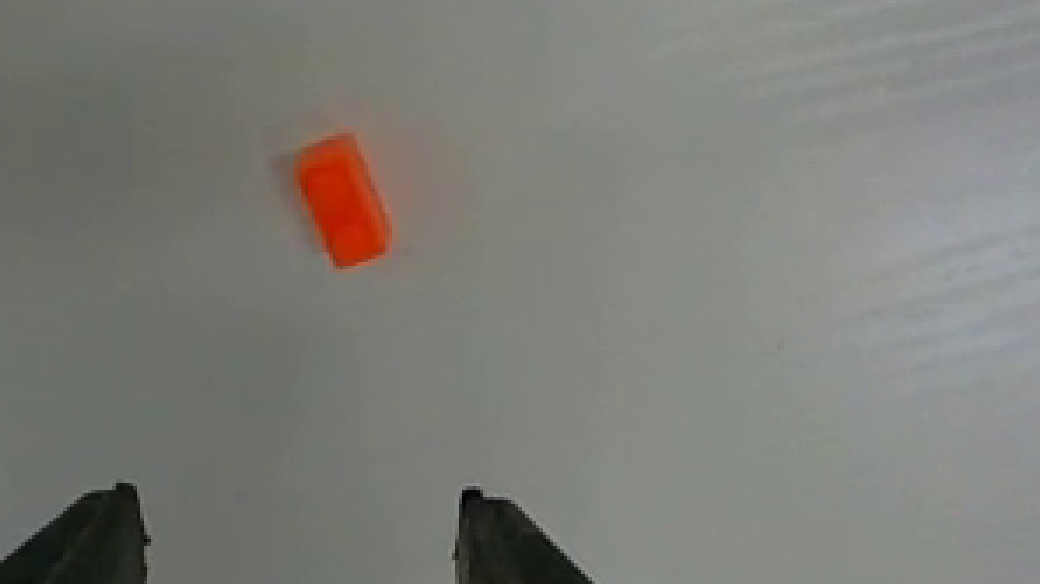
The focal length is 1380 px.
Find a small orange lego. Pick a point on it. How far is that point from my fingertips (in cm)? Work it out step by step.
Where the fingertips would meet: pixel (294, 522), depth ≈ 14.9 cm
Small orange lego: pixel (330, 173), depth ≈ 19.3 cm
Ahead = object depth − fingertip depth = 19.3 − 14.9 = 4.4 cm
Right of the fingertips ≈ 0.3 cm
Down from the fingertips ≈ -4.4 cm
Distance = √(ahead² + right² + down²) = √(4.4² + 0.3² + (-4.4)²) = 6.2 cm
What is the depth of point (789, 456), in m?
0.21
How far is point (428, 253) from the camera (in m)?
0.20
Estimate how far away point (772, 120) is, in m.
0.19
